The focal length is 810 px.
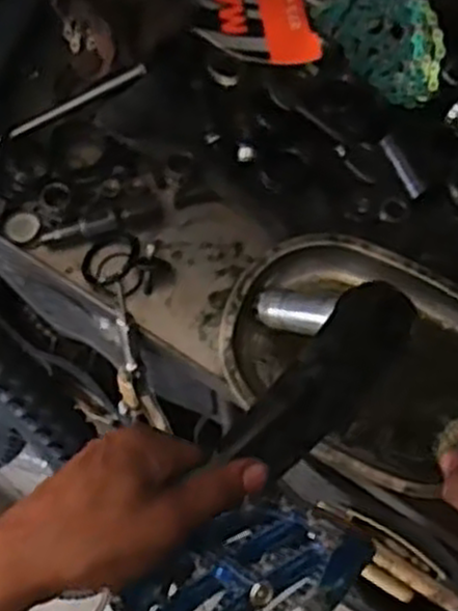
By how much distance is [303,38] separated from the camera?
646 mm

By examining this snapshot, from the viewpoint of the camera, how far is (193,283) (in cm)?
62.1

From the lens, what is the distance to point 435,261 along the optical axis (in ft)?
2.027

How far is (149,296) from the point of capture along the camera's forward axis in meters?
0.613

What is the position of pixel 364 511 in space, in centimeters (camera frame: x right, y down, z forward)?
(10.9, 16.7, 64.1)

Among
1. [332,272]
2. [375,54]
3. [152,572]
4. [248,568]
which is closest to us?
[248,568]

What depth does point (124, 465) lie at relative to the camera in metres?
0.380

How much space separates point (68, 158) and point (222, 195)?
0.126 metres

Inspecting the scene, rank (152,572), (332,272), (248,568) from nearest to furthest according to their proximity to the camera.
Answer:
(248,568) → (152,572) → (332,272)

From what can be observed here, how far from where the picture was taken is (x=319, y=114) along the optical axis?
2.190 feet

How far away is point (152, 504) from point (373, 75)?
1.433 feet

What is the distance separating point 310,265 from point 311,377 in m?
0.175

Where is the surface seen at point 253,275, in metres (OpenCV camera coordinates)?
(0.018, -0.021, 0.590)

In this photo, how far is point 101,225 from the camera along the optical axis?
0.623 m

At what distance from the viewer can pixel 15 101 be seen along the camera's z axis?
2.157 feet

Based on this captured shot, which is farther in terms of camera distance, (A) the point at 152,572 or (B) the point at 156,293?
(B) the point at 156,293

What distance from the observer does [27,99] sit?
2.171 ft

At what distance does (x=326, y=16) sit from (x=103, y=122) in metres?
0.199

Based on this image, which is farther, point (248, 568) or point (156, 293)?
point (156, 293)

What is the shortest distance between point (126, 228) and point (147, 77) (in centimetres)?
12.1

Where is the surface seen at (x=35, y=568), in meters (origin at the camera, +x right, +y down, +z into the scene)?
(-0.085, 0.116, 0.348)

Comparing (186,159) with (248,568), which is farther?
(186,159)

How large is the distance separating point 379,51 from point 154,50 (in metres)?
0.179
